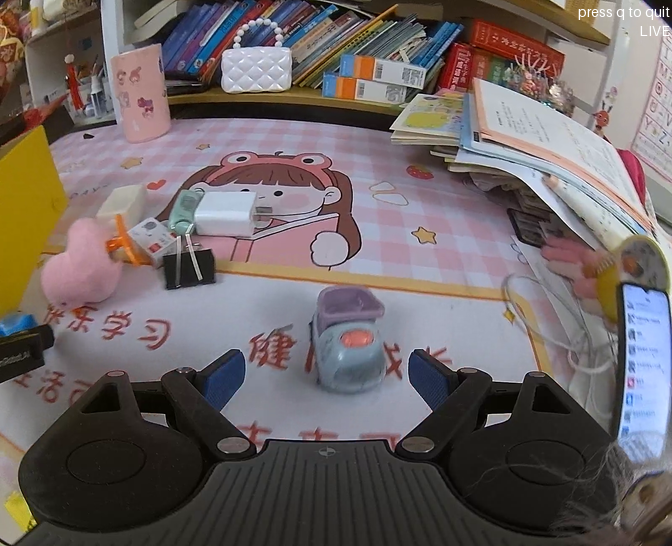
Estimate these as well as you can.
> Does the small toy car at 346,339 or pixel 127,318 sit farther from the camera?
The farther one is pixel 127,318.
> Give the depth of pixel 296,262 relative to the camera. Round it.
About 10 in from the camera.
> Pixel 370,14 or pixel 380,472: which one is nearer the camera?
It looks like pixel 380,472 is nearer.
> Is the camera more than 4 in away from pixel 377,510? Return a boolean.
false
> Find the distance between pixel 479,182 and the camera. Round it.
15 in from the camera.
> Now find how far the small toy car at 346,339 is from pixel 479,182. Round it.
Around 13 in, point to point.
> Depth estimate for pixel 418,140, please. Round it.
The depth is 13 in.
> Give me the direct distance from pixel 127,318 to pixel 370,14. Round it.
Approximately 23 in.
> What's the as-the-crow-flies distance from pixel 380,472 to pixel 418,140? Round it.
I'd say 15 in.
